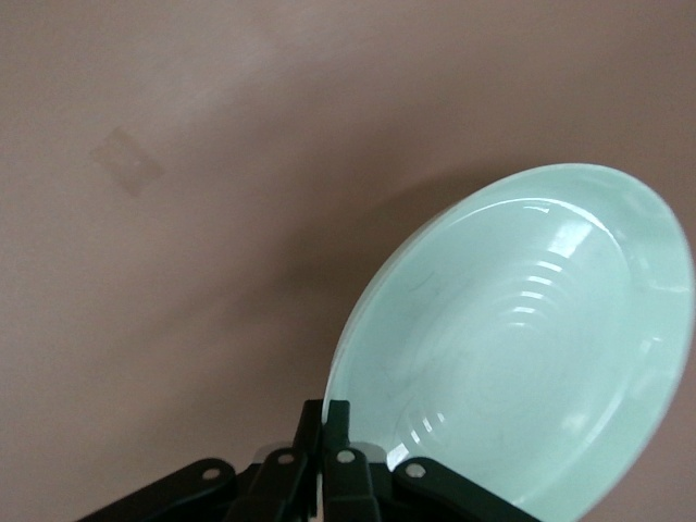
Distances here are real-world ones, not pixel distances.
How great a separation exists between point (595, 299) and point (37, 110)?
0.871 ft

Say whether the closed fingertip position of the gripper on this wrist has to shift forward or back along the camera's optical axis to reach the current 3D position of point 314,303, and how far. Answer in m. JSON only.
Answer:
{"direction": "forward", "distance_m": 0.079}

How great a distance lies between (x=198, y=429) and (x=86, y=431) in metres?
0.067

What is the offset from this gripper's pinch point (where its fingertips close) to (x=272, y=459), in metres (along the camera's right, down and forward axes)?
(-0.012, -0.008, -0.048)

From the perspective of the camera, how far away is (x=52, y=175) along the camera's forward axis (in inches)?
7.90

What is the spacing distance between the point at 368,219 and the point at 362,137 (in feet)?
0.140

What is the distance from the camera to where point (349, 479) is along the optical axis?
107 mm

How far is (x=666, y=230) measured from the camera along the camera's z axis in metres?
0.171

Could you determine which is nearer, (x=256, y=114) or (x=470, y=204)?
(x=470, y=204)

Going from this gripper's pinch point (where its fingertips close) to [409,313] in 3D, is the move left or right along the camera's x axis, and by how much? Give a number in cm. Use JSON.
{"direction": "right", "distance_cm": 3.2}

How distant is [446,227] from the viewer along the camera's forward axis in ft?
0.497

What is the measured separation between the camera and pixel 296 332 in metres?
0.248

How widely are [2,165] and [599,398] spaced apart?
0.305m

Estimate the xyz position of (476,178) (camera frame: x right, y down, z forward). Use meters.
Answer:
(0.068, -0.047, 0.227)

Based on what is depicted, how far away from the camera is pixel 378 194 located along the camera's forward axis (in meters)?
0.223

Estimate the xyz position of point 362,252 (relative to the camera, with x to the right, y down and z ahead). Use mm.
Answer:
(6, -7, 234)

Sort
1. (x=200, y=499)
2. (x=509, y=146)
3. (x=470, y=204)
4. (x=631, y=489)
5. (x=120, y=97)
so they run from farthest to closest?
(x=631, y=489), (x=509, y=146), (x=120, y=97), (x=470, y=204), (x=200, y=499)

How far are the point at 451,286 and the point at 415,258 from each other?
0.022m

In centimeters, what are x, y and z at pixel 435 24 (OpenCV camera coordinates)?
(3.9, -11.3, 19.6)

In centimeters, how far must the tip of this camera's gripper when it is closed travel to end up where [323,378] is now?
10.0

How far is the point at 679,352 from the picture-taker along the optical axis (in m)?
0.193

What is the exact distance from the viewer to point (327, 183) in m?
0.218

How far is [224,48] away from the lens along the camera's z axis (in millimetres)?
189

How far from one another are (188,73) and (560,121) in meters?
0.187

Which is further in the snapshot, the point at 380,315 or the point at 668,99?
the point at 668,99

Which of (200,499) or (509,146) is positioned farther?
(509,146)

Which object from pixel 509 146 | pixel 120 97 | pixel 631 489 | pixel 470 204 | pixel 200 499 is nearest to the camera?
pixel 200 499
